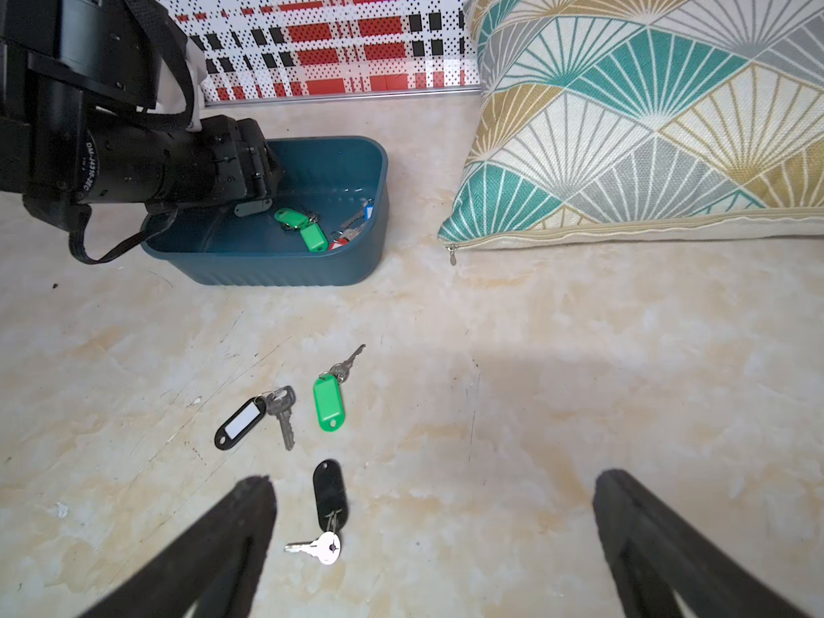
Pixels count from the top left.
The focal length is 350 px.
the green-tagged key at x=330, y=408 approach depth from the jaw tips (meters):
0.170
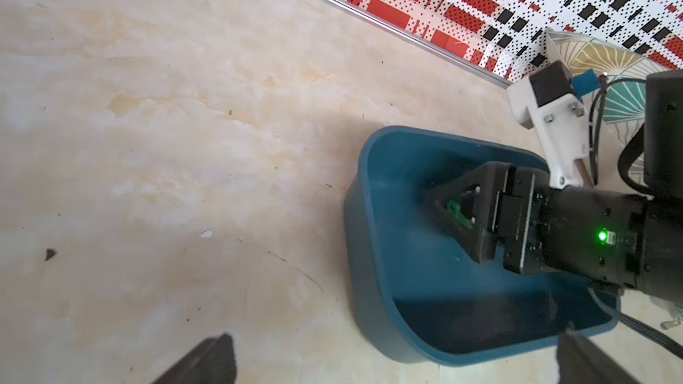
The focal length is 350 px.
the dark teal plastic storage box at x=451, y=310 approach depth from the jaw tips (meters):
0.143
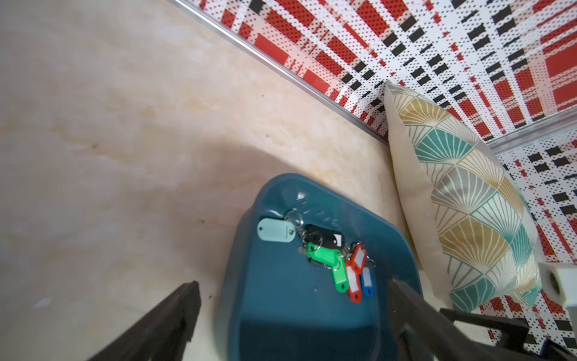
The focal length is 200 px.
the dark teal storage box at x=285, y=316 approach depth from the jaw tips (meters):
0.061
